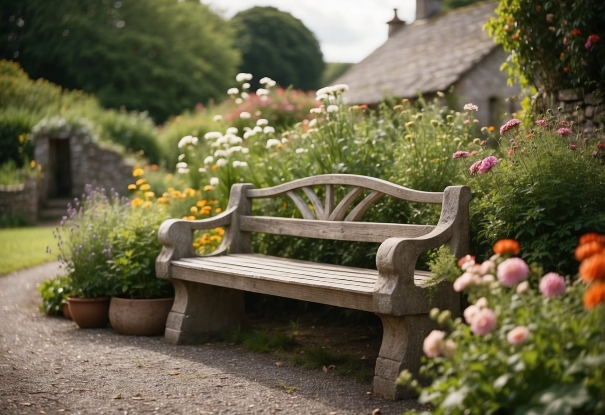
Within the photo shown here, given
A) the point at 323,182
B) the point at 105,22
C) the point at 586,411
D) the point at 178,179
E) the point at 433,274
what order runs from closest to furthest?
1. the point at 586,411
2. the point at 433,274
3. the point at 323,182
4. the point at 178,179
5. the point at 105,22

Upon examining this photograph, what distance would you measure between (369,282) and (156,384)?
138 centimetres

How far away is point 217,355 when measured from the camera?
446 centimetres

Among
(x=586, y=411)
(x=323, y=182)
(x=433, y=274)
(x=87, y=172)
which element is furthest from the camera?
(x=87, y=172)

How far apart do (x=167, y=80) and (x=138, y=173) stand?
2508cm

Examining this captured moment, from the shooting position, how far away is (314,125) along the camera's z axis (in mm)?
5859

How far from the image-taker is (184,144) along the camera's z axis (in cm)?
643

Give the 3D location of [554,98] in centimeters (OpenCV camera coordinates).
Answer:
(213, -92, 552)

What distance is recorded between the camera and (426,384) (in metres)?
3.60

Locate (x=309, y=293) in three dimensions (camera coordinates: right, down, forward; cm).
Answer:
(4, 51, 383)

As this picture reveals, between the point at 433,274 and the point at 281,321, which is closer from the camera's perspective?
the point at 433,274

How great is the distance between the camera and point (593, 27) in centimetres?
495

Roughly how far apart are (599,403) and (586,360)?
13 centimetres

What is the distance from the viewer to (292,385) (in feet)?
12.3

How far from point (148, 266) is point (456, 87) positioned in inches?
395

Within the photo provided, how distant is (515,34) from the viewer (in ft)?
18.2

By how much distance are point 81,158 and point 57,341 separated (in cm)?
1059

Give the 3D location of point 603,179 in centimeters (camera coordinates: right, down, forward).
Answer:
(170, -16, 369)

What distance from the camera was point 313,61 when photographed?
41656 millimetres

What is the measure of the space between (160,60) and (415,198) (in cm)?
2915

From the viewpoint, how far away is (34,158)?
573 inches

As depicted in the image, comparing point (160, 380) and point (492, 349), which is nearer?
point (492, 349)

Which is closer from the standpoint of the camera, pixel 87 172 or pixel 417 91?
pixel 417 91
